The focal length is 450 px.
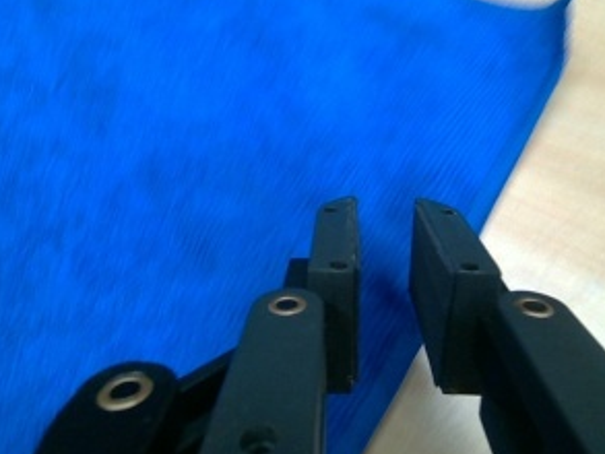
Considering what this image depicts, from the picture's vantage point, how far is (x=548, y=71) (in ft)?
0.596

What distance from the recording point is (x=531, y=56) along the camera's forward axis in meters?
0.187

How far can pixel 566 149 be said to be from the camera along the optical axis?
0.533 ft

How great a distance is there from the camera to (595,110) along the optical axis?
17.1cm

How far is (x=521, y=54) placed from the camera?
188 mm

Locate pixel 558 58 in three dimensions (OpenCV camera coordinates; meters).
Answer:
(0.111, -0.073, 0.183)

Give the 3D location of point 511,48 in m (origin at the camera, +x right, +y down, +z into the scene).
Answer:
(0.093, -0.080, 0.190)

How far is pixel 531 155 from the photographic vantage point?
0.163 m

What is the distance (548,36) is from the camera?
0.190 meters

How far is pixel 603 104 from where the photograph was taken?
0.564ft

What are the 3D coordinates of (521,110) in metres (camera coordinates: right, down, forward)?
(0.089, -0.047, 0.173)

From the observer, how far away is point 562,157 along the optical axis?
0.526 ft
